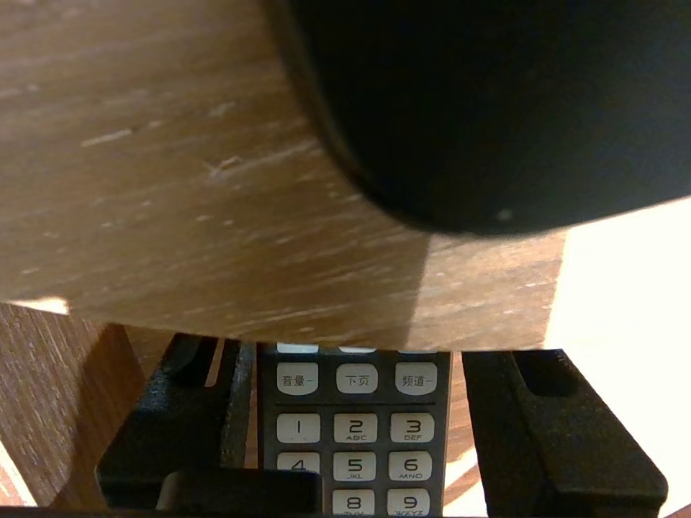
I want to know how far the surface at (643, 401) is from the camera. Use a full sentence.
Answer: Relative to the camera, the surface at (643, 401) sits at a depth of 176 mm.
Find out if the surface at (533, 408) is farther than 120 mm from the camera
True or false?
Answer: False
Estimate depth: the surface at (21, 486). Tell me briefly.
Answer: The surface at (21, 486) sits 90 mm from the camera.
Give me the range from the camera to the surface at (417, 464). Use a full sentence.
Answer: Along the camera's viewing axis, the surface at (417, 464) is 97 mm out.
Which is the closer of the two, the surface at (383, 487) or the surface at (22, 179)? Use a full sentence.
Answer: Comparing how far the surface at (383, 487) and the surface at (22, 179) are from the camera, the nearer is the surface at (22, 179).
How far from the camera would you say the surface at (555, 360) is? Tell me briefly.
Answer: The depth of the surface at (555, 360) is 73 mm.
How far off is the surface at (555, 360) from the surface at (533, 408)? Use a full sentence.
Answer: As the crow flies, the surface at (533, 408) to the surface at (555, 360) is 12 mm.
